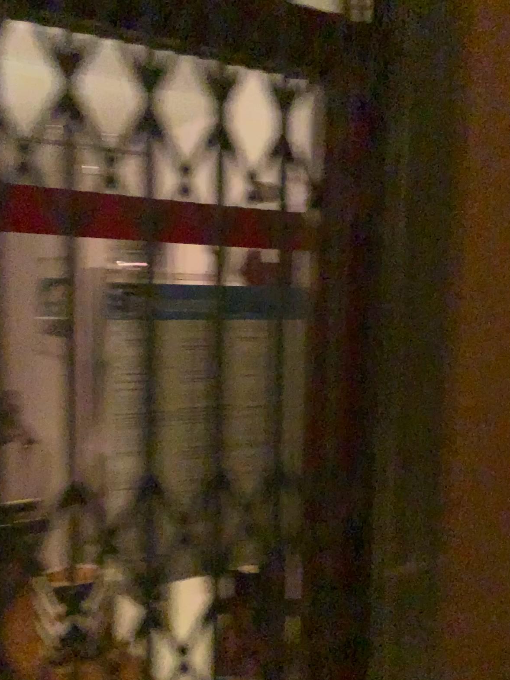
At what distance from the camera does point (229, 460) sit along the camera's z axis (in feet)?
4.64

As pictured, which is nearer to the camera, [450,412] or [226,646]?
[226,646]

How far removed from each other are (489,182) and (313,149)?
1.31ft

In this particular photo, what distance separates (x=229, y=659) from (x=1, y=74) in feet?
3.52

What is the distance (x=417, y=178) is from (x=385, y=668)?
104 centimetres

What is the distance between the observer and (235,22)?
1.26 m

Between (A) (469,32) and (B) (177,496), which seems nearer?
(B) (177,496)

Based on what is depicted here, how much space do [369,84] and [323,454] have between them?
0.76 metres

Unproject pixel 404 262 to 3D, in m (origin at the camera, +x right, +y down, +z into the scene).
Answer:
(0.31, -0.16, 1.44)

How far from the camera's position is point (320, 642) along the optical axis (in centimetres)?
144

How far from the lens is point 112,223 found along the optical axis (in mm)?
1166

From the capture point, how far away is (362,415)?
1483 millimetres

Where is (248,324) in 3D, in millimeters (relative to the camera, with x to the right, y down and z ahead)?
(-13, -31, 1421)

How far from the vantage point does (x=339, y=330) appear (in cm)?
146

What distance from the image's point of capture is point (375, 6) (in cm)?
144

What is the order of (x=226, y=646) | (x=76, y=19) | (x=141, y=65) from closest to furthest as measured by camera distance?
(x=76, y=19) < (x=226, y=646) < (x=141, y=65)

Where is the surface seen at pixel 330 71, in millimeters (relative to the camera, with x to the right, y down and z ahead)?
(149, -535, 1393)

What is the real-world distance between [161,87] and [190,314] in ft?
2.95

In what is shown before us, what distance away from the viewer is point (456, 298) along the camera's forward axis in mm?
1442

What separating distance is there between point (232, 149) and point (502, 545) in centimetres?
130

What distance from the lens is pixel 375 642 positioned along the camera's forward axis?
149cm

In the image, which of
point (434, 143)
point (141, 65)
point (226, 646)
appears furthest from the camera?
point (141, 65)

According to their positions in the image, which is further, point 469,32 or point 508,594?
point 508,594
